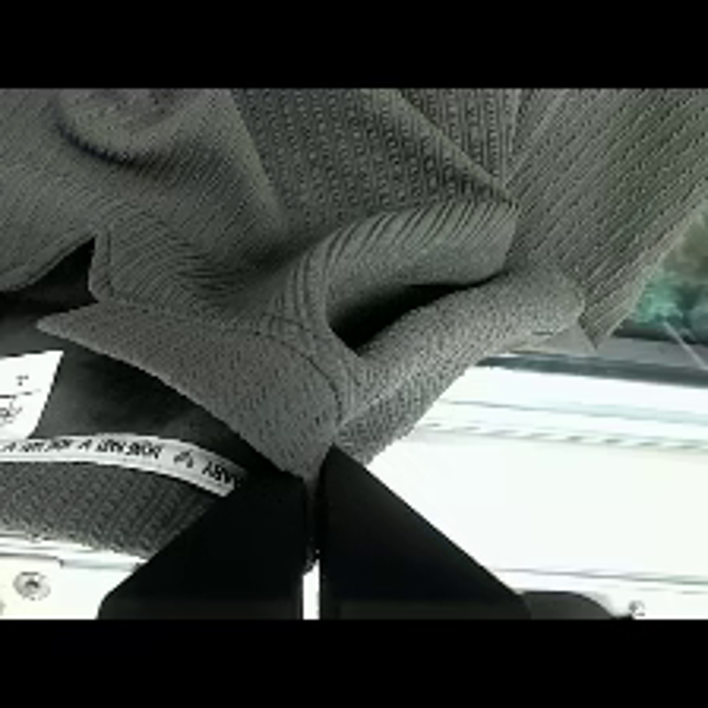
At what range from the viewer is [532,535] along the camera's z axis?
1.304 ft

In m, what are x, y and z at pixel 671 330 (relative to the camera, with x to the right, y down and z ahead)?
(0.170, -0.029, 0.339)

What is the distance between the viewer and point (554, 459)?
0.378 meters

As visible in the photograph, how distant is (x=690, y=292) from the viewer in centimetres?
32.6

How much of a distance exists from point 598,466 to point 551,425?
0.038m

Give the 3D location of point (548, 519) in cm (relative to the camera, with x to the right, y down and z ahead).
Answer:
(13.1, 6.9, 39.4)

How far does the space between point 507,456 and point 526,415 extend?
2.5 centimetres

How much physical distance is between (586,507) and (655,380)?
0.079 m

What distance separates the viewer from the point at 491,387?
359mm

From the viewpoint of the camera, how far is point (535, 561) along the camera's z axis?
0.404 meters

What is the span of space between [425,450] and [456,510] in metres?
0.041

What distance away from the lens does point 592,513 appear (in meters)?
0.393

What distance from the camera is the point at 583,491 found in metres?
0.387

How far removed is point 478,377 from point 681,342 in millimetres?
94

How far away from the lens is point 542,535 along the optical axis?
1.305ft

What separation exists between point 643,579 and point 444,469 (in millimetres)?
138

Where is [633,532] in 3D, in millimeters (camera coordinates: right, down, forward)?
(179, 77, 399)

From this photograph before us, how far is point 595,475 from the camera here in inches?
15.06
